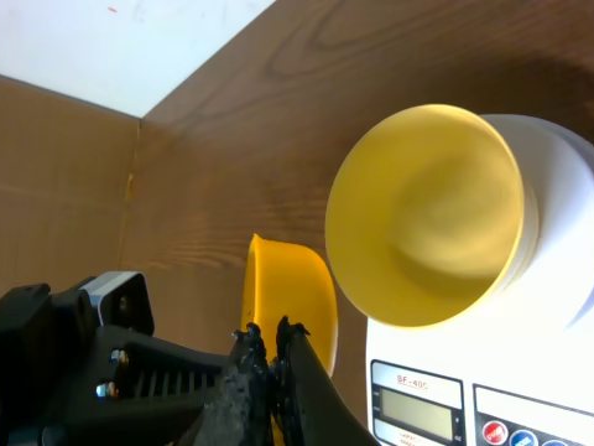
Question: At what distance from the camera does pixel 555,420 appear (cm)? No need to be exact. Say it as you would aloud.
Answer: twenty-one centimetres

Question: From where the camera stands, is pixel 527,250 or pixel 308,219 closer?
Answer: pixel 527,250

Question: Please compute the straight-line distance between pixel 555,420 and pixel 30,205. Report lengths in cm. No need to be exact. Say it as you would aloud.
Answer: eighty-seven centimetres

